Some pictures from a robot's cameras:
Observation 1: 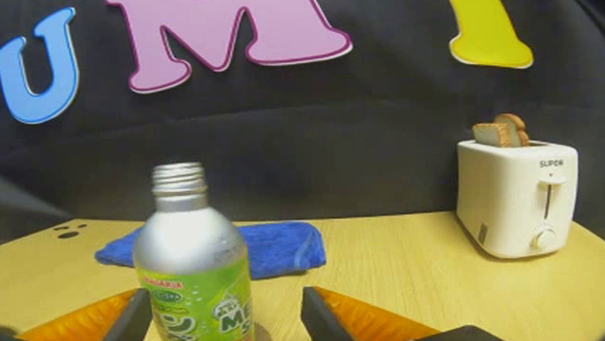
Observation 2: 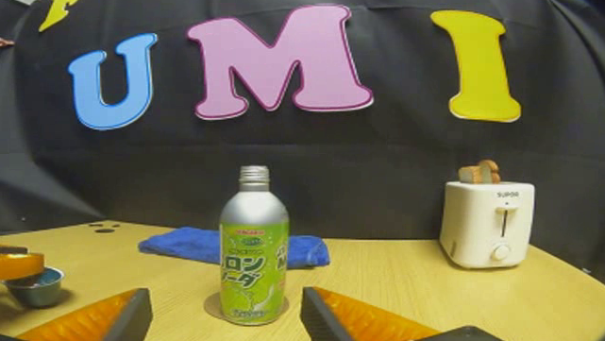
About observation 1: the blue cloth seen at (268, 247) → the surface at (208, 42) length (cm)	38
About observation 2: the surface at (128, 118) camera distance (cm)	63
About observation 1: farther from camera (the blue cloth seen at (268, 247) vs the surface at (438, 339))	blue cloth seen at (268, 247)
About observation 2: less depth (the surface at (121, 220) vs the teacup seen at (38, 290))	teacup seen at (38, 290)
